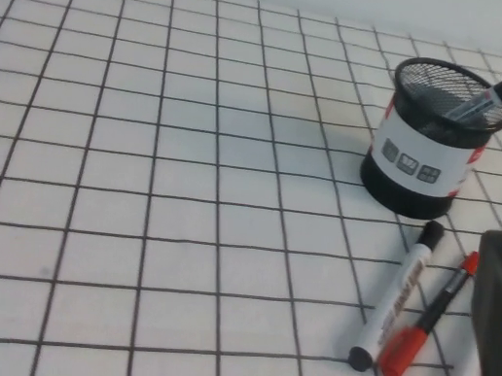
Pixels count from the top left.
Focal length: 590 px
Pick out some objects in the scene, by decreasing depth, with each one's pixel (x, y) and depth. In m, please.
- white marker with black cap: [376, 333], 0.362 m
- red marker: [400, 352], 0.361 m

